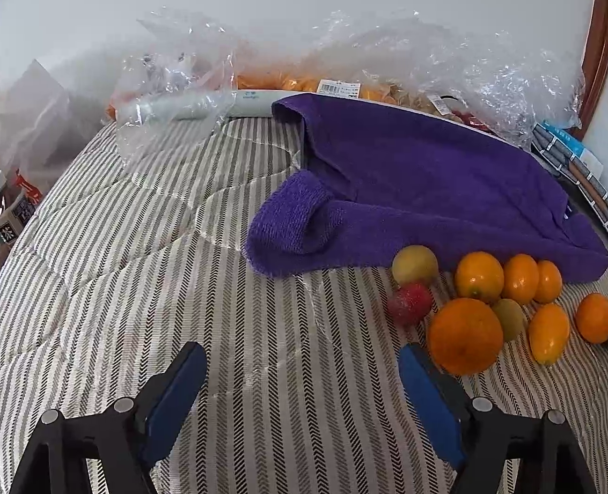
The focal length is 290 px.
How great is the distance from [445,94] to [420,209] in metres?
0.280

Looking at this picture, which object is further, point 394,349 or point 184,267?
point 184,267

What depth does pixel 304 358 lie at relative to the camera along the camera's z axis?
129 millimetres

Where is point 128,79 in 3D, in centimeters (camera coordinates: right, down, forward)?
(-17.9, -17.6, 21.9)

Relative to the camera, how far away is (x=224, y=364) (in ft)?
0.402

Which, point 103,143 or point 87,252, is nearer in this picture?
point 87,252

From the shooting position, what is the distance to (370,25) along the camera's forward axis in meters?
0.342

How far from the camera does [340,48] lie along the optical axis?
36.3cm

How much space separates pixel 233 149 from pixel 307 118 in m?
0.076

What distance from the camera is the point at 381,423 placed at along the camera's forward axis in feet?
0.354

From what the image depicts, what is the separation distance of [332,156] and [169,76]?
194 millimetres

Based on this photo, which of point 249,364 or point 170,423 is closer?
point 170,423

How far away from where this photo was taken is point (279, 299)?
0.497 feet

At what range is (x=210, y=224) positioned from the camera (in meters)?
0.187

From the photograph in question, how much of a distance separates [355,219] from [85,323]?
0.163 meters

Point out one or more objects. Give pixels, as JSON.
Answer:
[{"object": "bottle", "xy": [4, 206]}, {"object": "white wall", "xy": [309, 0]}]

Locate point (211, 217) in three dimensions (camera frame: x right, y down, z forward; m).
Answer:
(-0.064, -0.021, 0.192)

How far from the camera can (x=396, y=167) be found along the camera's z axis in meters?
0.254
